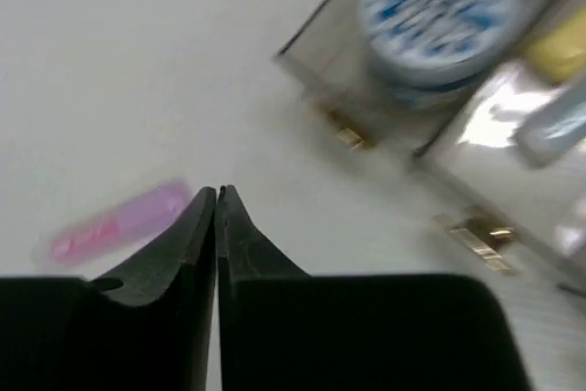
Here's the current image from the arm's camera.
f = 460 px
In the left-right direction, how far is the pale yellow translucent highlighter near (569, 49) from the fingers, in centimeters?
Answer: 16.7 centimeters to the right to line up with the pale yellow translucent highlighter near (569, 49).
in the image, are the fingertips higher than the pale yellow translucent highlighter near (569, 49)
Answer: No.
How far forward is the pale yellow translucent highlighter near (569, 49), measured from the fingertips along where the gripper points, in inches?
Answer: 3.6 inches forward.
